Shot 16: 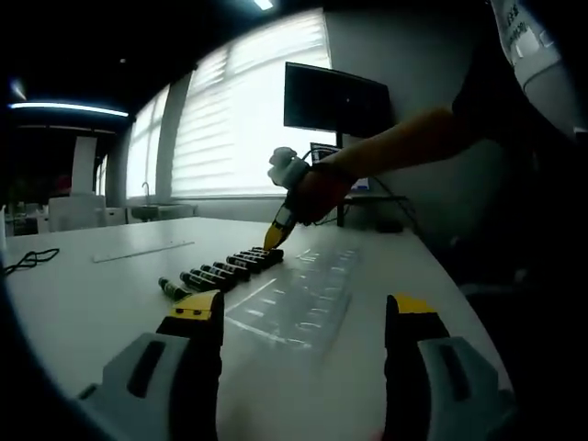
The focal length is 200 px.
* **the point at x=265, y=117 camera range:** 1.42 meters.
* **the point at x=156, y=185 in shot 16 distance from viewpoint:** 2.20 meters.
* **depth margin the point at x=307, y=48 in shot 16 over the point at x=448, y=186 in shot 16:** 0.33 meters.
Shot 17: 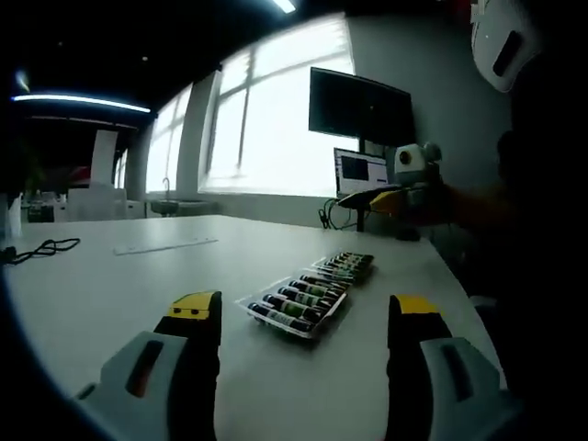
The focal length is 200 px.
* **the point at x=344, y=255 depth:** 0.35 meters.
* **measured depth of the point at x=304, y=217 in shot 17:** 1.37 meters.
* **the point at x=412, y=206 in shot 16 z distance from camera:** 1.02 meters.
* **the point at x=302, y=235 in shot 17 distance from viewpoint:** 0.66 meters.
